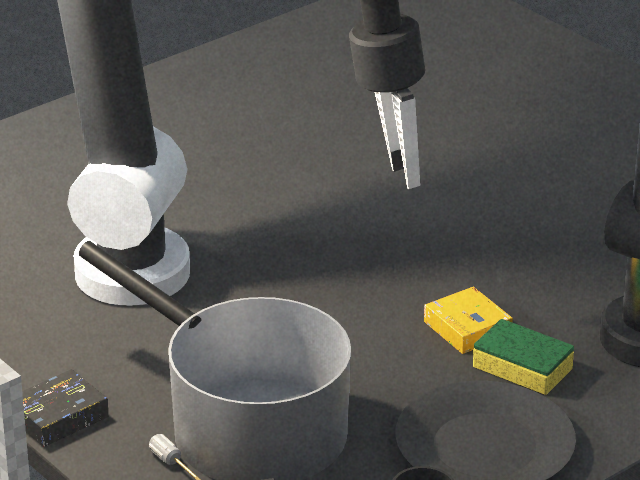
Depth estimate for the point at (436, 477), please.
7.7 feet.

Estimate the distance between the camera and the plate near (486, 432).
8.3 feet.

Checking: how far is the pot near (250, 369) from my camera right now?
8.5 feet.

What's the z-distance of the screwdriver near (167, 452) from the camera?
8.1 feet.

Please give distance of the sponge near (523, 356) from the plate near (486, 432).
0.4 feet.

If I'm looking through this camera, how far away is the point at (555, 94)?
10.4 feet.

The point at (195, 331) — depth?
8.3 feet.

